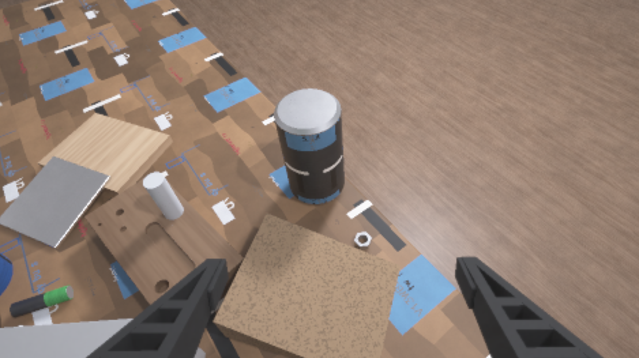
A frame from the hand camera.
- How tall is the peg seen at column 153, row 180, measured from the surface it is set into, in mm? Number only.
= 55
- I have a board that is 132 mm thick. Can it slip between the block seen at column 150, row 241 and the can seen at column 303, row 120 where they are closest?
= nope
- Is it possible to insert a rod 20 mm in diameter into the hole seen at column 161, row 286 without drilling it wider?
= nope
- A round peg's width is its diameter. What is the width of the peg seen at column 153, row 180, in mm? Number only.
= 20
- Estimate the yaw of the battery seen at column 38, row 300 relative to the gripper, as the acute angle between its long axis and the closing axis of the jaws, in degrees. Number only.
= 20
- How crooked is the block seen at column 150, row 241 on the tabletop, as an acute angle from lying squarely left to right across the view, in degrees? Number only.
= 45
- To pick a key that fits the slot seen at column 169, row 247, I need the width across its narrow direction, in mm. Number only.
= 15
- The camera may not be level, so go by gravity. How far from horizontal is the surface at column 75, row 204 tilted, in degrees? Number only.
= 9
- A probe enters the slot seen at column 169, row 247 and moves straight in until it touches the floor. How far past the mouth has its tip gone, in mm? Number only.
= 5
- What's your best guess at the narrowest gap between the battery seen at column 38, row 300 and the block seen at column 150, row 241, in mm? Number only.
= 47
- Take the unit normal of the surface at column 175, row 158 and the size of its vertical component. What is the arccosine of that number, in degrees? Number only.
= 0
